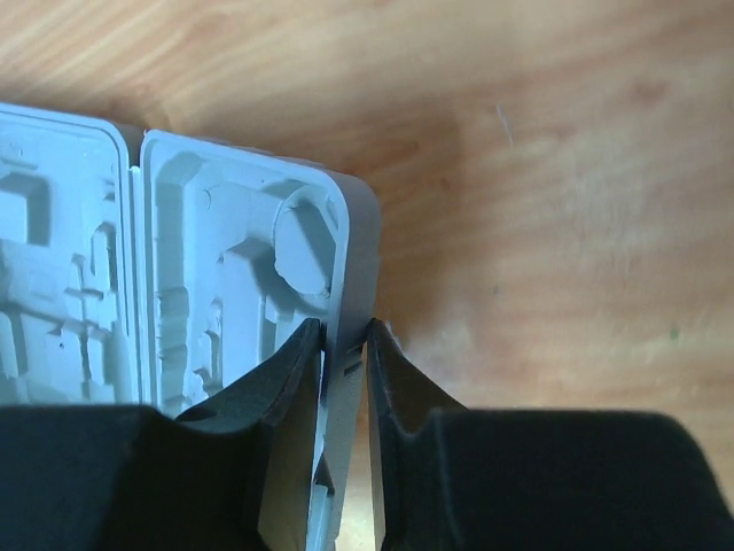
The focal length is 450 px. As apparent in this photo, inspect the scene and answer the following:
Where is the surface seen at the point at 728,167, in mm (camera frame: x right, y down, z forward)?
(122, -35, 147)

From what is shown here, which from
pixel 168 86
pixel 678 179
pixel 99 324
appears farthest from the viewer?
pixel 99 324

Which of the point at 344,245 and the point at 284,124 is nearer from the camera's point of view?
the point at 344,245

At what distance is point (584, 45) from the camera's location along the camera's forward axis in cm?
15.0

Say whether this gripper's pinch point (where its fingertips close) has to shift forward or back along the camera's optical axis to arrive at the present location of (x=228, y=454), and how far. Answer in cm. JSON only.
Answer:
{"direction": "back", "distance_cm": 10.2}

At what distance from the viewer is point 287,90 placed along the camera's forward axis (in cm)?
18.6

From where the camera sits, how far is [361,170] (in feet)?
0.609

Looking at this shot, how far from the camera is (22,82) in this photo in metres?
0.227

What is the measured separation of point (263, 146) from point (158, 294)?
8.0 cm

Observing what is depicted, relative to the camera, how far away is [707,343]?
6.44 inches

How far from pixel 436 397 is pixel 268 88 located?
0.155m

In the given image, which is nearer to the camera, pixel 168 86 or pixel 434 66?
pixel 434 66

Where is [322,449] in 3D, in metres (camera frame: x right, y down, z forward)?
(-0.013, 0.058, 0.147)

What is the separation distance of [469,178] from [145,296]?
5.84 inches

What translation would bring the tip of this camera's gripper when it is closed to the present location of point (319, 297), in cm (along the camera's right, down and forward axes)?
(-1.0, -1.0, 2.0)

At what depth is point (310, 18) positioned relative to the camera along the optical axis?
17.5cm

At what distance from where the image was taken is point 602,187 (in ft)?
0.525

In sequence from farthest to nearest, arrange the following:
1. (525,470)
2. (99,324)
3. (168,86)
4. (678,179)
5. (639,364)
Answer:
(99,324) > (168,86) > (639,364) > (678,179) > (525,470)

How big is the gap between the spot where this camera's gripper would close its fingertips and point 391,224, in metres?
0.059

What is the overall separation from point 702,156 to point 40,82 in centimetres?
29.3

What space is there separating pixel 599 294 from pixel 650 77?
0.077 metres

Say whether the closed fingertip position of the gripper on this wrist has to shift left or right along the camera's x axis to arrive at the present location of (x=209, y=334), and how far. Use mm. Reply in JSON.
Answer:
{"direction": "left", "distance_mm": 63}

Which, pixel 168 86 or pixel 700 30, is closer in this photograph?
pixel 700 30

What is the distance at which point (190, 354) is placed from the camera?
0.700ft

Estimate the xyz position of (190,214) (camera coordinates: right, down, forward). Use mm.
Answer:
(-75, -25, 195)

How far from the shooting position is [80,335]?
0.231 metres

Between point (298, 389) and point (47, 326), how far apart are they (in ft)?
0.740
